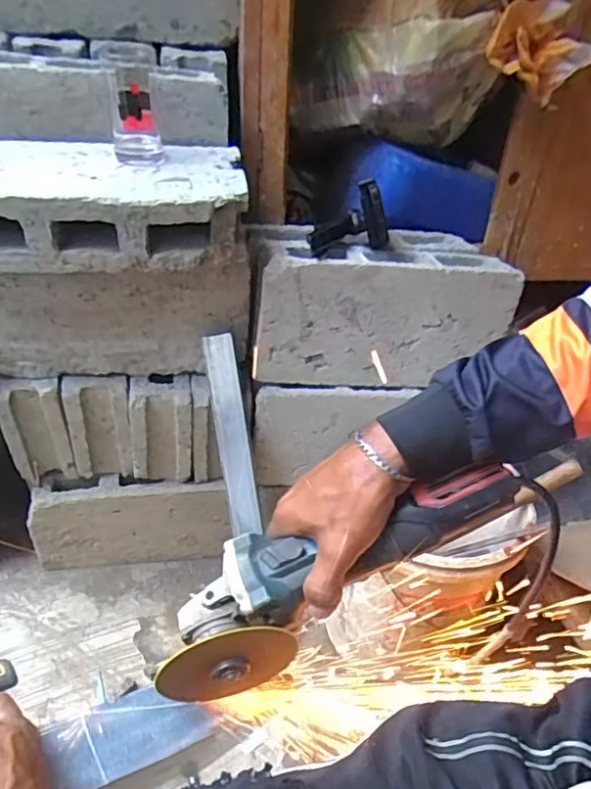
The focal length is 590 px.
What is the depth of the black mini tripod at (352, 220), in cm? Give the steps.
Edges: (307, 236), (390, 236)
Actual size: about 12.0 cm
Apparent size = 390 - 307 = 83 px
Distance = focal length * actual size / apparent size = 590 * 12.0 / 83 = 85.3 cm
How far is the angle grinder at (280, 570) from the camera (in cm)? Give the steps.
Edges: (169, 700), (500, 464)
Actual size: about 29.9 cm
Apparent size = sqrt((500 - 169)^2 + (700 - 464)^2) = 407 px
Distance = focal length * actual size / apparent size = 590 * 29.9 / 407 = 43.3 cm
